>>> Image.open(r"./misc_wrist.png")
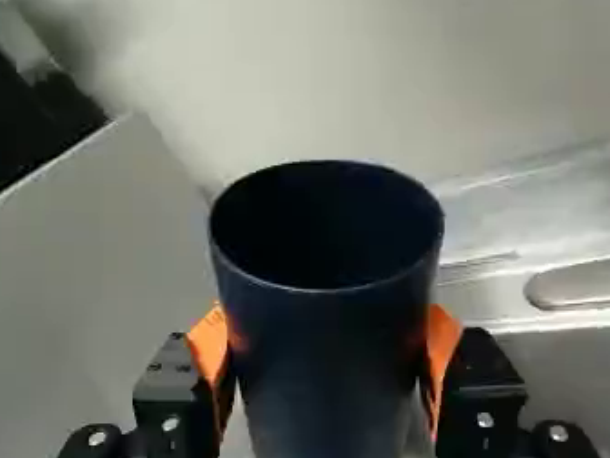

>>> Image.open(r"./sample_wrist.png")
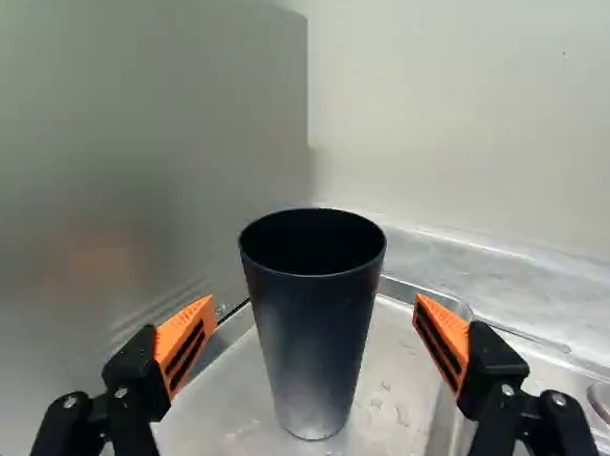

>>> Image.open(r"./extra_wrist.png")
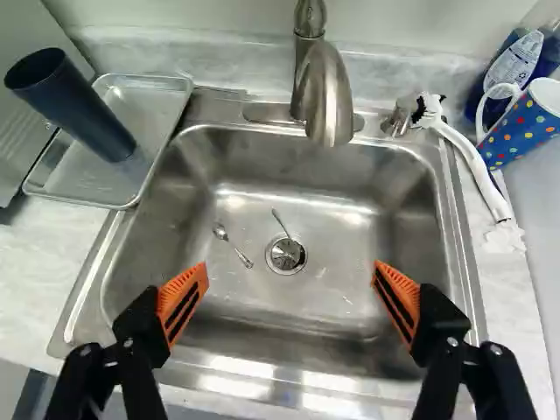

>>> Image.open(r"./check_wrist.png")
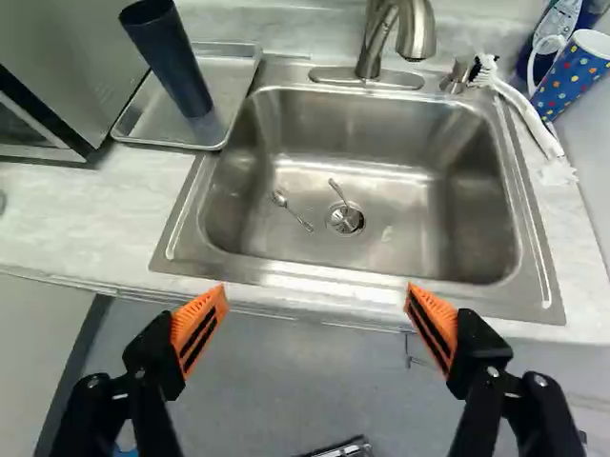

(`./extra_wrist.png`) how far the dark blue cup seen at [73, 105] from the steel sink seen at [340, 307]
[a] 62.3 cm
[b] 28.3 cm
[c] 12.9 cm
a
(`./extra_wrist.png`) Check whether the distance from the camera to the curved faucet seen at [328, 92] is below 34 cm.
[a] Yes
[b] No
a
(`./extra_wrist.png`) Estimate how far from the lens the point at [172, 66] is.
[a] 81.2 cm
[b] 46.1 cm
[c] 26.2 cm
b
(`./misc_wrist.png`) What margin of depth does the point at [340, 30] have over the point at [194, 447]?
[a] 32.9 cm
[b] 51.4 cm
a
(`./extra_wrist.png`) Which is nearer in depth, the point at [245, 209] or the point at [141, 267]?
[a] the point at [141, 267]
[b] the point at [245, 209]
a
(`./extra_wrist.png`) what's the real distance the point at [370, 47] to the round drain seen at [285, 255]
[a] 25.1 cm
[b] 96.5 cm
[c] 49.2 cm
c
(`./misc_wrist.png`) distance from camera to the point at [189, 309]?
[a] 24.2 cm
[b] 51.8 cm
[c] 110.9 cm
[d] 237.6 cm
b
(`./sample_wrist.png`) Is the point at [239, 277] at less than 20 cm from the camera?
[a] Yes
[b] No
b
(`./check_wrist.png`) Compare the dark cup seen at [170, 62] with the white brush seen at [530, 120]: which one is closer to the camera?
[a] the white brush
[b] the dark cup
b
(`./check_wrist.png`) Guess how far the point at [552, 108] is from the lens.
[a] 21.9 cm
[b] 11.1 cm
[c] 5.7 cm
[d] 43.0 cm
d
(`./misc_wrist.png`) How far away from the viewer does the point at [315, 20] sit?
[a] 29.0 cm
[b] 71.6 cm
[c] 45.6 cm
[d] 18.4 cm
c
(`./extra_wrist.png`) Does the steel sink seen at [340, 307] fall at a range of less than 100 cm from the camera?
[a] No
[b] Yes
b
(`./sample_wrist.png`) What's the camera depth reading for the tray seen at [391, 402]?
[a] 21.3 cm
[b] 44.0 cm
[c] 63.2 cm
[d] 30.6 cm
a
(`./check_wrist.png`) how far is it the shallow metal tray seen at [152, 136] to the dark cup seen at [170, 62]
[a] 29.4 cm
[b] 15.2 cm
b
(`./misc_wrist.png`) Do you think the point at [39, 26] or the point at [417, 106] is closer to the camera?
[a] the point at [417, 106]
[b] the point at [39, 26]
a
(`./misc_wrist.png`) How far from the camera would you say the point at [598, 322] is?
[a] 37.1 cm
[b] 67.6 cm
a
